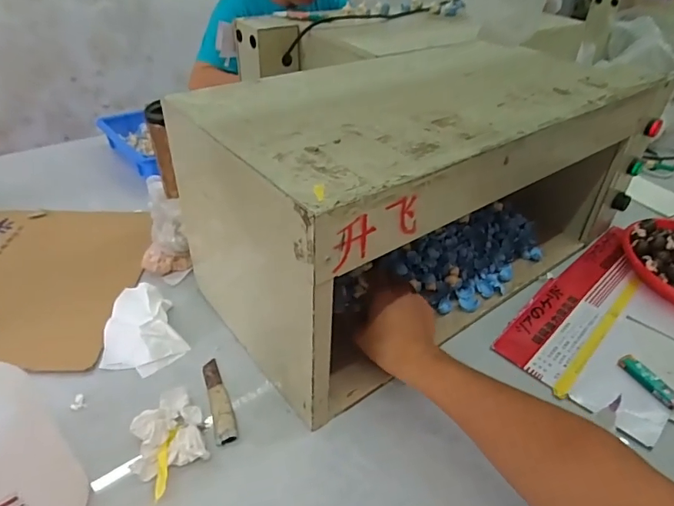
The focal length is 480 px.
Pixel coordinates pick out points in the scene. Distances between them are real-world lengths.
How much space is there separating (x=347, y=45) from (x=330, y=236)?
0.481 m

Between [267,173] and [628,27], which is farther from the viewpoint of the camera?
[628,27]

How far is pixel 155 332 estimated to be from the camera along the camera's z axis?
600 mm

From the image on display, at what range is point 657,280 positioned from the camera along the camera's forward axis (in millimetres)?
673

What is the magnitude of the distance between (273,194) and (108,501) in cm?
32.2

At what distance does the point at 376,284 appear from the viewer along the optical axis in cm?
55.6

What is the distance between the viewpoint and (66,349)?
0.602 m

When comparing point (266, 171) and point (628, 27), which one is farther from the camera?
point (628, 27)

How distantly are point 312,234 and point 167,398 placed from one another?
287 millimetres

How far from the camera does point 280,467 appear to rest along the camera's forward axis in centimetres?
48.5

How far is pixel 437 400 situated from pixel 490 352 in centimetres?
16.1

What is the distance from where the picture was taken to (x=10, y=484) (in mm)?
379

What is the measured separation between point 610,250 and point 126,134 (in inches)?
37.79

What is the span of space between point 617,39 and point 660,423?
1099mm

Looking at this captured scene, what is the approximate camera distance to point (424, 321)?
532 millimetres

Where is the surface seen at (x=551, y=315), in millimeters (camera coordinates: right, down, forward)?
(301, 88, 651)

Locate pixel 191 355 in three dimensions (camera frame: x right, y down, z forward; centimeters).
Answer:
(-17.9, 12.7, 60.1)

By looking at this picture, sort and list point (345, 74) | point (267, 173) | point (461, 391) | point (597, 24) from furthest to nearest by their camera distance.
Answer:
1. point (597, 24)
2. point (345, 74)
3. point (461, 391)
4. point (267, 173)

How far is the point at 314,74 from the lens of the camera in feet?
2.021

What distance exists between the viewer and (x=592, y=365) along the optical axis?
1.890 ft

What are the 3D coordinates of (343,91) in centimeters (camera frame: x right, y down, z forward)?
(0.8, -19.3, 57.1)

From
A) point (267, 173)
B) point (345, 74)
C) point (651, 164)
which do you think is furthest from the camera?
point (651, 164)

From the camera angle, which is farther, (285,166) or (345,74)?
(345,74)
